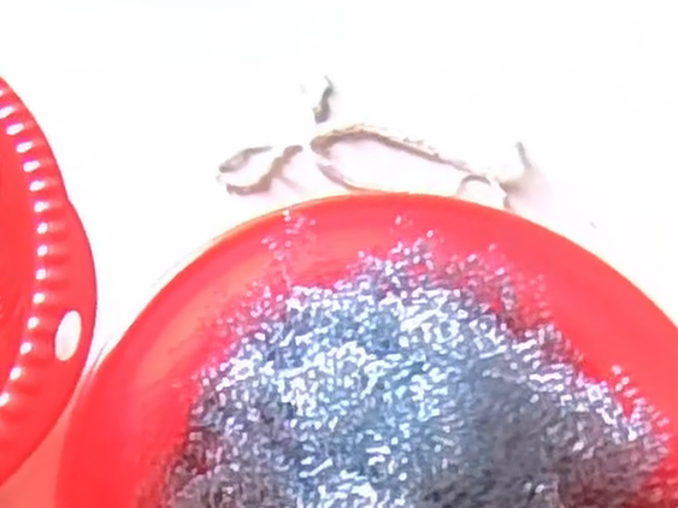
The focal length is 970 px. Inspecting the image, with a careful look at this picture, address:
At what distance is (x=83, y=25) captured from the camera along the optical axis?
1.509 feet

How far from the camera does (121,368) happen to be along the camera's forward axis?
340mm

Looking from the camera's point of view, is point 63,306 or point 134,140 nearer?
point 63,306

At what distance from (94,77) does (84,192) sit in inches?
2.78

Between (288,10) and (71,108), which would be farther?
(288,10)

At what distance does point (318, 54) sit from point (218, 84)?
4.9cm

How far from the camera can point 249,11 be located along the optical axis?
1.587 feet

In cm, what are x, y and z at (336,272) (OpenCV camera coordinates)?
(-0.1, 0.7, 37.8)

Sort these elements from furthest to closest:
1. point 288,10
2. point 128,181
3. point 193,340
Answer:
point 288,10 > point 128,181 > point 193,340

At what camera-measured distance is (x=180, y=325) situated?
14.00 inches

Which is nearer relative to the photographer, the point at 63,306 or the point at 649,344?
the point at 63,306

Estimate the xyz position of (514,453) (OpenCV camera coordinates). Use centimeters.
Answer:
(5.5, 6.3, 30.6)

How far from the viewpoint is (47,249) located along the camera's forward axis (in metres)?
0.29

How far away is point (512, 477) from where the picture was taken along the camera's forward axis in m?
0.30

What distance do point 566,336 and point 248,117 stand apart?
16.7 cm

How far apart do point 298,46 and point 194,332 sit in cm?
16.8

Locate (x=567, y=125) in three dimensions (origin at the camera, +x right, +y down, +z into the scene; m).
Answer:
(0.104, -0.058, 0.440)

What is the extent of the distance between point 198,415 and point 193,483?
2.7 cm

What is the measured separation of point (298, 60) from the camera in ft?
1.48

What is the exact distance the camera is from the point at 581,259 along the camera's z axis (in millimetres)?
376

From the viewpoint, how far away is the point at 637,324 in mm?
367

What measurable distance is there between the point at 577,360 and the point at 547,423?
0.215 ft

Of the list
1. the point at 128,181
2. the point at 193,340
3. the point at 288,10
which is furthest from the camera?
the point at 288,10
